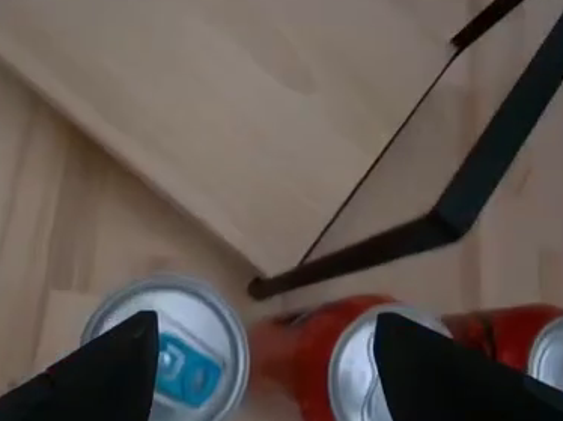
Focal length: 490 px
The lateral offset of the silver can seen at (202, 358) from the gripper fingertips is 1.8 cm to the left.
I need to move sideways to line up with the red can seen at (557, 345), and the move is 10.8 cm to the right.
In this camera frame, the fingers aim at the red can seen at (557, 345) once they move down.
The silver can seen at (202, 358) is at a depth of 14.6 cm.
